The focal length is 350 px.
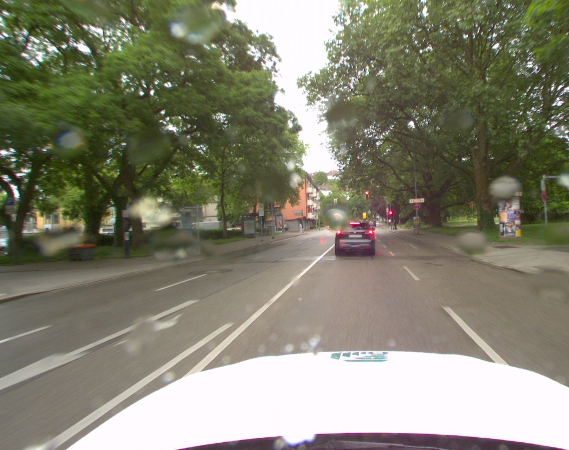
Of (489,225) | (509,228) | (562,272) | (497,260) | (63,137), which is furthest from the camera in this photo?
(489,225)

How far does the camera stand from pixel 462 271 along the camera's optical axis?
32.6 feet

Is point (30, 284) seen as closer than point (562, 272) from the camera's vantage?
No

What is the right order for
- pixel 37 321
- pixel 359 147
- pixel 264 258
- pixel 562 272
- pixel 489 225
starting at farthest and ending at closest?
pixel 359 147, pixel 489 225, pixel 264 258, pixel 562 272, pixel 37 321

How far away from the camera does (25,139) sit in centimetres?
1180

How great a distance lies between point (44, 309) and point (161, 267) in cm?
783

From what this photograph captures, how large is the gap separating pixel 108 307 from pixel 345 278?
530 centimetres

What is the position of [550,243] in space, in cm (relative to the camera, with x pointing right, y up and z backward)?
(1355, -96, -1583)

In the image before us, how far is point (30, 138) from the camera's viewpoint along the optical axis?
1206cm

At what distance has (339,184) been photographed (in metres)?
46.2

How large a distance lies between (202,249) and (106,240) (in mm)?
9088

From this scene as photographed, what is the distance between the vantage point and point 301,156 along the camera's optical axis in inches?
2077

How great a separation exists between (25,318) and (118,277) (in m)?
5.83

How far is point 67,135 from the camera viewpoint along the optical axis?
1363 centimetres

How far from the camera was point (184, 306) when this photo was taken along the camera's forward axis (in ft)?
24.2

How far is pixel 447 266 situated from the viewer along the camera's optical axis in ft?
36.3

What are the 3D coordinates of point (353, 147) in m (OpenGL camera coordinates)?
(8.15, 8.82, -39.74)

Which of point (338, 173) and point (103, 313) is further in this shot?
point (338, 173)

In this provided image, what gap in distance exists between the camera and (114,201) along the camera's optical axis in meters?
26.6

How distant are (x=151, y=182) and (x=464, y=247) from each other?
2161 cm

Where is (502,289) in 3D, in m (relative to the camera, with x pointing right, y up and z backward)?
(4.62, -1.36, -6.78)

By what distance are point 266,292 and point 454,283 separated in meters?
4.40

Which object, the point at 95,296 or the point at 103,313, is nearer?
the point at 103,313
